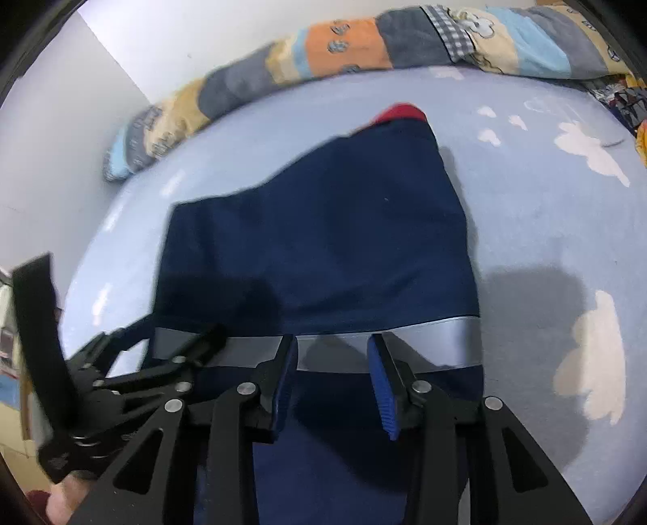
In terms of distance to the camera, between the spot at (x=308, y=87) and the spot at (x=212, y=381) the larger belongs to the spot at (x=308, y=87).
In terms of distance to the camera, between the spot at (x=299, y=392) and the spot at (x=262, y=128) the larger belongs to the spot at (x=262, y=128).
In terms of distance to the camera, between the spot at (x=156, y=257) and the spot at (x=262, y=408) the larger belongs to the spot at (x=156, y=257).
Looking through the camera, the spot at (x=380, y=122) is about 17 cm away.
